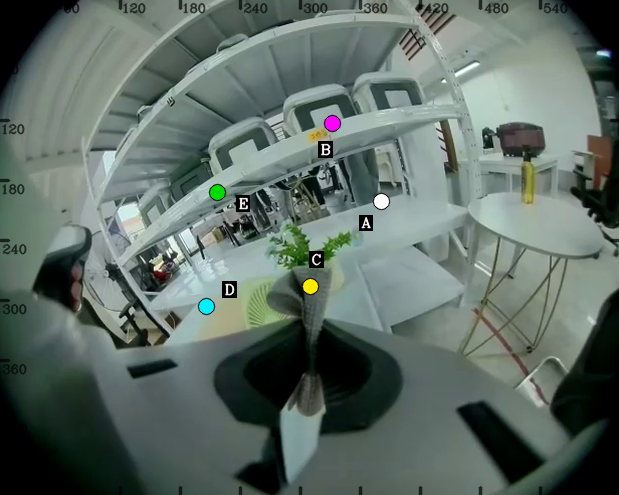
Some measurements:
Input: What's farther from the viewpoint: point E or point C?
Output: Point E
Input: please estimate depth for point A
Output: 1003 mm
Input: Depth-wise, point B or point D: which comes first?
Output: Point B
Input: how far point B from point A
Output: 795 mm
